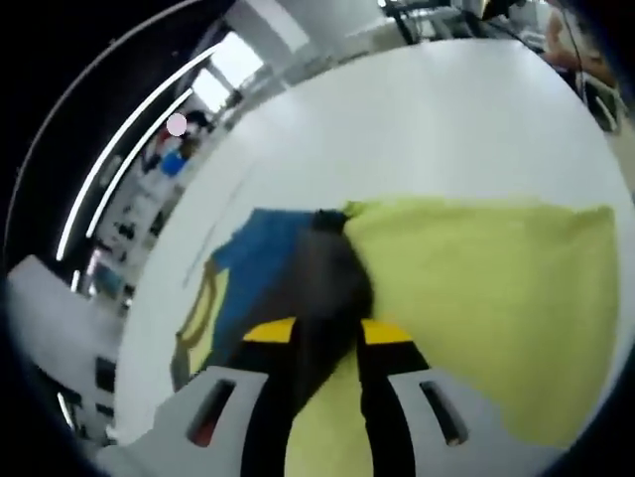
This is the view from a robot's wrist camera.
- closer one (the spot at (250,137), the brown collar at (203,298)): brown collar at (203,298)
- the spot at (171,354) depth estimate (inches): 9
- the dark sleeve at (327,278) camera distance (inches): 5
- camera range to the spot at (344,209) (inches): 7
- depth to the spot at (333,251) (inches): 6
